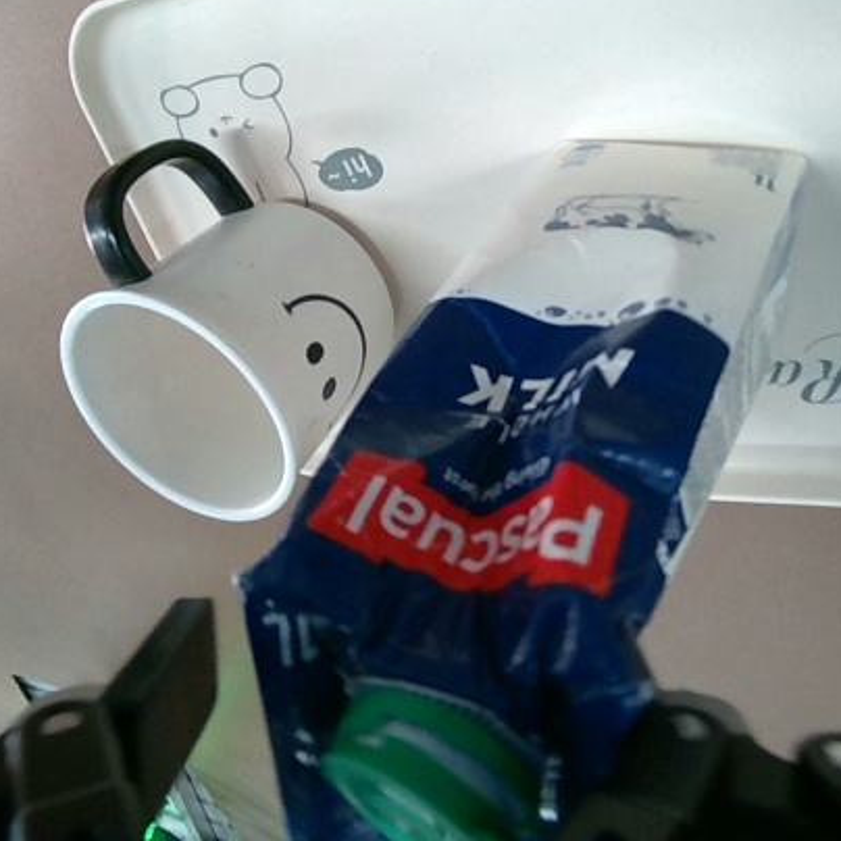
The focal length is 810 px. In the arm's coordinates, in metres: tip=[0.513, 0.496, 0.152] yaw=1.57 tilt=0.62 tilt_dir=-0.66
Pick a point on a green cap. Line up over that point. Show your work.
Green cap: at (423, 758)
Where the gripper would land: (599, 286)
Error right in the image ≈ 0.023 m (measured parallel to the ground, though from here the point appears left of the landing spot)
Error up in the image ≈ 0.033 m (measured parallel to the ground, though from here the point appears below the landing spot)
Image right, in the arm's axes = (cos(yaw), sin(yaw)) = (cos(1.57), sin(1.57)) = (0.001, 1.000)
Image up, in the arm's axes = (-sin(yaw), cos(yaw)) = (-1.000, 0.001)
Move = error right · image right + error up · image up = 0.023 · (0.001, 1.000) + 0.033 · (-1.000, 0.001) = (-0.033, 0.023) m
Target = tip + move = (0.513, 0.496) + (-0.033, 0.023) = (0.480, 0.519) m
Length of the move = √((-0.033)² + 0.023²) = 0.040 m
Lined up already (within 0.02 m)? 0.040 ≥ 0.02, so no
